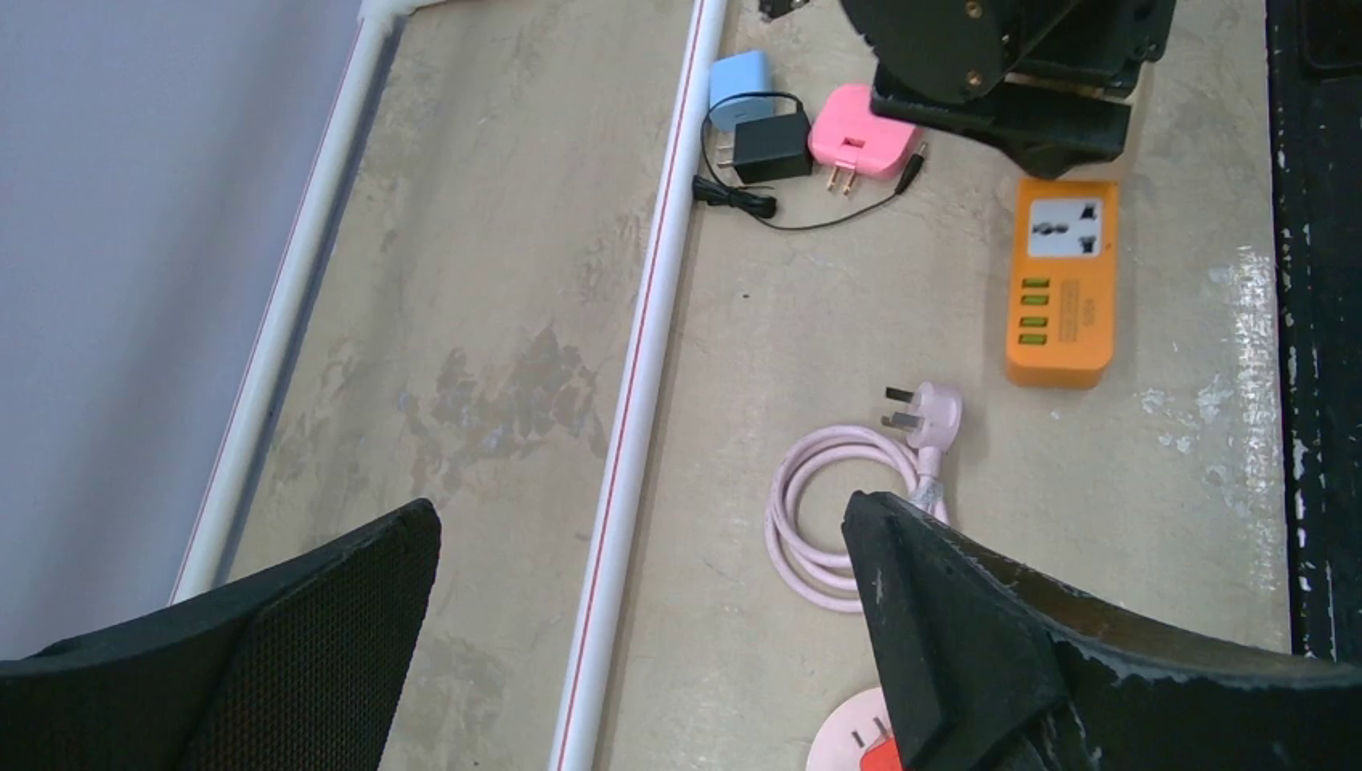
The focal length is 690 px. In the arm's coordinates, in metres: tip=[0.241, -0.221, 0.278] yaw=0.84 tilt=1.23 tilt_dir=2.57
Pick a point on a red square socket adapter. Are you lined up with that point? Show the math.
Red square socket adapter: pixel (863, 143)
Where the gripper would land if lowered vertically: (877, 589)
Gap right in the picture ≈ 0.021 m (measured parallel to the ground, though from here the point appears left of the landing spot)
Gap up in the picture ≈ 0.271 m
Picture right, in the arm's axes = (cos(yaw), sin(yaw)) = (cos(0.84), sin(0.84)) = (0.667, 0.745)
Picture up, in the arm's axes = (-sin(yaw), cos(yaw)) = (-0.745, 0.667)
Move = gap right * picture right + gap up * picture up = 0.021 * (0.667, 0.745) + 0.271 * (-0.745, 0.667) = (-0.188, 0.196) m
Target = tip + move = (0.241, -0.221) + (-0.188, 0.196) = (0.053, -0.025) m
Length of the move = sqrt((-0.188)^2 + 0.196^2) = 0.272 m
Lined up (within 0.02 m)? 0.272 >= 0.02, so no
